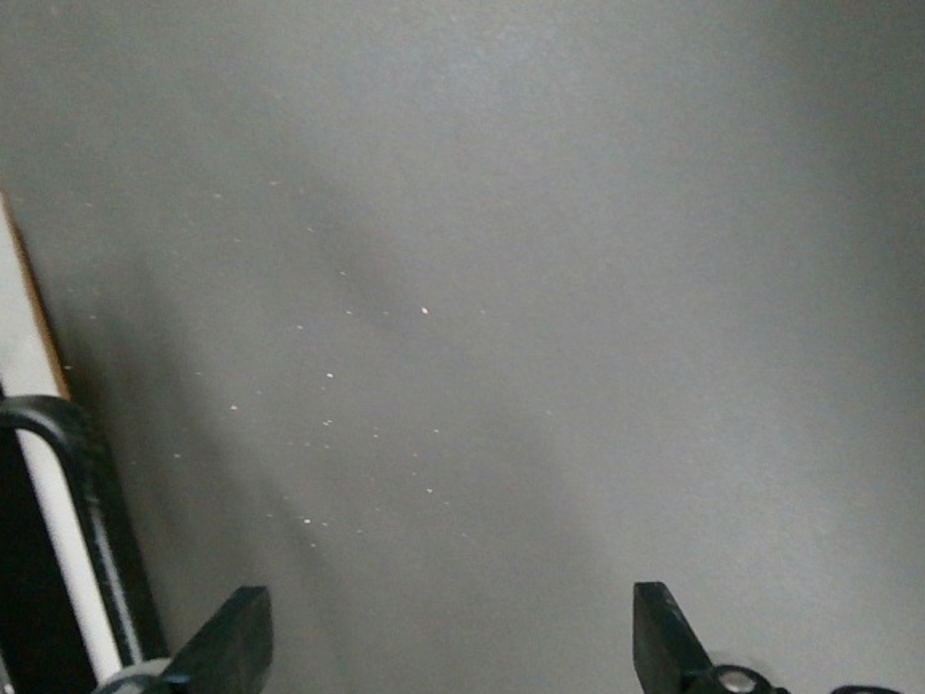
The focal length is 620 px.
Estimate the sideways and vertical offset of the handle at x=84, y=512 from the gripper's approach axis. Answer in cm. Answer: To line the gripper up with the handle at x=84, y=512 in its own frame, it should move 11.9 centimeters left and 2.1 centimeters up.
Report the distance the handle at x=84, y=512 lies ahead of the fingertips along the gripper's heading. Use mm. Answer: In the pointing direction, the distance still to close between the jaws and the handle at x=84, y=512 is 31 millimeters.
